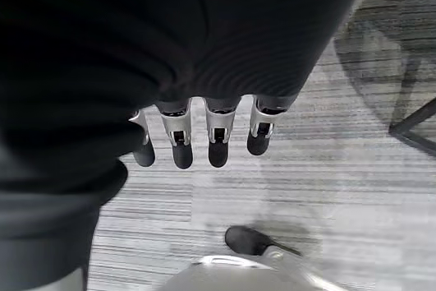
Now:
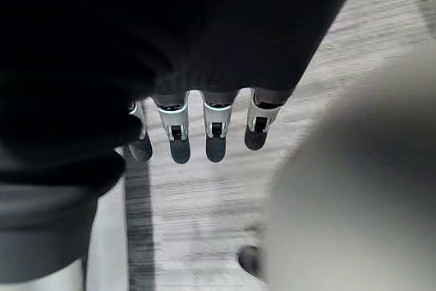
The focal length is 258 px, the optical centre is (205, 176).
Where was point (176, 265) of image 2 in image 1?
hidden
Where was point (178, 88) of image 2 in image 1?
on the gripper
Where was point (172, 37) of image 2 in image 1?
on the gripper
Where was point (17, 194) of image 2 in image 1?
on the gripper
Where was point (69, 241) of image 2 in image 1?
on the gripper
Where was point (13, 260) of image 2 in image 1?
on the gripper
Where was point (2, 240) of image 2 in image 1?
on the gripper
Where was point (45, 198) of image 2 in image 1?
on the gripper
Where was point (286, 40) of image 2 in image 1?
on the gripper
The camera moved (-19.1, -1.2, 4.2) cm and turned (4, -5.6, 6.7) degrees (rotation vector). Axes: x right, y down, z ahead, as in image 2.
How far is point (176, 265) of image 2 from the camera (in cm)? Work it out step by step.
Same point in image 1: hidden, so can't triangulate
Estimated depth ≈ 65.8 cm
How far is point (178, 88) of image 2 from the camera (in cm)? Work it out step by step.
Same point in image 1: it moves with the camera, so can't triangulate
Estimated depth ≈ 8.1 cm
